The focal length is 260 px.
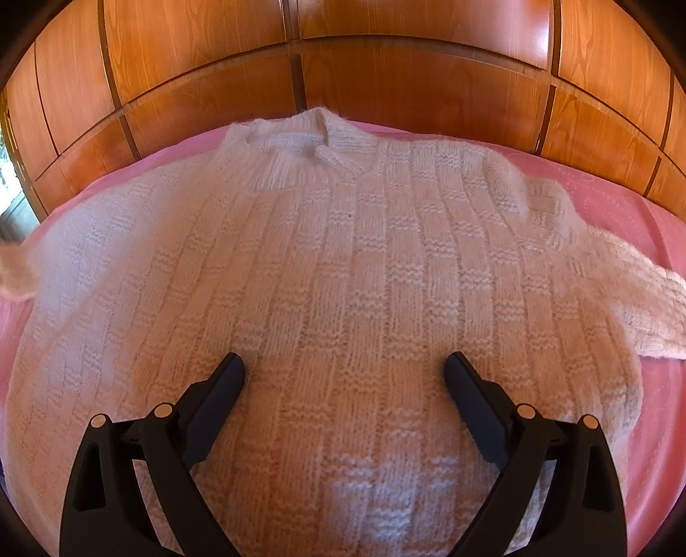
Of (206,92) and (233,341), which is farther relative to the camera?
(206,92)

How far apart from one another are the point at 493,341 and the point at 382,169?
135mm

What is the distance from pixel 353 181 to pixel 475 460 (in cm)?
17.1

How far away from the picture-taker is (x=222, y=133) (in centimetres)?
31.5

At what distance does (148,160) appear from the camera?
0.331 metres

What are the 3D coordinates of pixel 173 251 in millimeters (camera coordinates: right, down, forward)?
(-104, -22, 142)

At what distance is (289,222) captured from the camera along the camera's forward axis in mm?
147

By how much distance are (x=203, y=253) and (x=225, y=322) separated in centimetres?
5.2

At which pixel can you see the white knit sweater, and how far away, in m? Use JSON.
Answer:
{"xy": [326, 274], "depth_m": 0.126}

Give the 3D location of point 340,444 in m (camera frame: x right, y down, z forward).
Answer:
(0.000, 0.059, 0.086)

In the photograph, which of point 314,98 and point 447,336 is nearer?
point 447,336

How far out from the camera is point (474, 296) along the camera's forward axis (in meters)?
0.115

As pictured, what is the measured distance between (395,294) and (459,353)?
0.130 ft

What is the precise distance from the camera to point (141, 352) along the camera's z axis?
10.5cm

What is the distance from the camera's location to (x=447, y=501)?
0.223 feet

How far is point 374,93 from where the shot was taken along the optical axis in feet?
0.975

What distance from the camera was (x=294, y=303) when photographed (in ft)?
0.393

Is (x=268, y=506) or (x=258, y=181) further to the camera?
(x=258, y=181)
